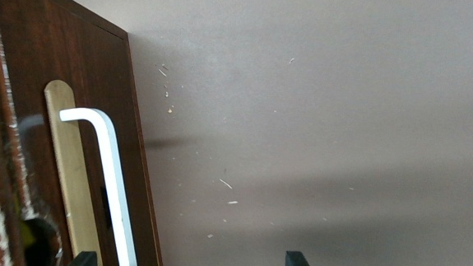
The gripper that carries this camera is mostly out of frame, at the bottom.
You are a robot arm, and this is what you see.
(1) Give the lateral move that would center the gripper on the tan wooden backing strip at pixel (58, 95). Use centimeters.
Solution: 9.1 cm left
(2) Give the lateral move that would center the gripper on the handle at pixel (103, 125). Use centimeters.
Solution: 6.0 cm left
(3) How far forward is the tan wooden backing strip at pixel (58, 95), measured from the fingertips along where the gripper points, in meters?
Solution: 0.053 m
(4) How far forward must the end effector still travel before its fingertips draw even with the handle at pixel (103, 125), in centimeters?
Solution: 4.8 cm
